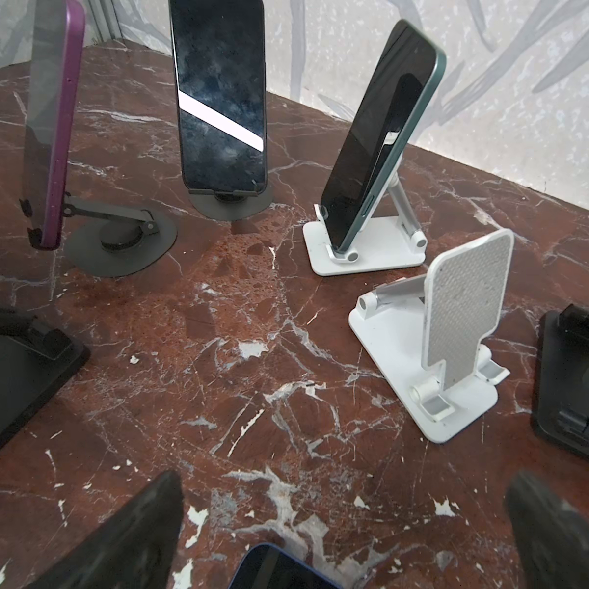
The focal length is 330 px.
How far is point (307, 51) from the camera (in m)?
0.50
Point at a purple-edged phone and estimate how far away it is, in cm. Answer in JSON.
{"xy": [56, 31], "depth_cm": 18.1}
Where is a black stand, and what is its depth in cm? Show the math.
Location: (125, 238)
Edges: (72, 232), (166, 252)
Size in the image = sqrt((166 - 72)^2 + (252 - 232)^2) = 96 px
Physical size ≈ 8.3 cm
Depth = focal length * physical size / size in the image = 330 * 8.3 / 96 = 28.5 cm
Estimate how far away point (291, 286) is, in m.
0.28
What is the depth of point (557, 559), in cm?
7.5
